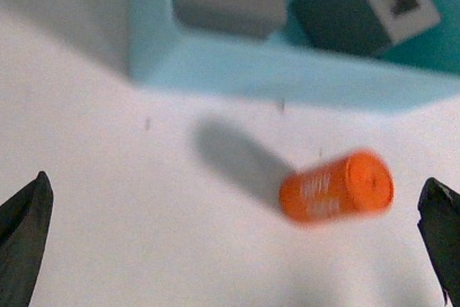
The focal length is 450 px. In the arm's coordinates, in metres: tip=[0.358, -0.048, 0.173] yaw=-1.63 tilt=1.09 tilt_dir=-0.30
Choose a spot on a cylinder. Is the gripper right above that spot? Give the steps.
Cylinder: at (333, 189)
Going straight down, the gripper lands at: (44, 282)
Error right in the picture ~ 0.179 m
Error up in the picture ~ 0.065 m
Picture right, in the arm's axes = (cos(yaw), sin(yaw)) = (cos(-1.63), sin(-1.63)) = (-0.059, -0.998)
Picture up, in the arm's axes = (-sin(yaw), cos(yaw)) = (0.998, -0.059)
Move = error right * picture right + error up * picture up = 0.179 * (-0.059, -0.998) + 0.065 * (0.998, -0.059) = (0.054, -0.182) m
New position = tip + move = (0.358, -0.048) + (0.054, -0.182) = (0.412, -0.230) m
Length of the move = sqrt(0.054**2 + (-0.182)**2) = 0.190 m
Lined up (within 0.02 m)? 0.190 >= 0.02, so no
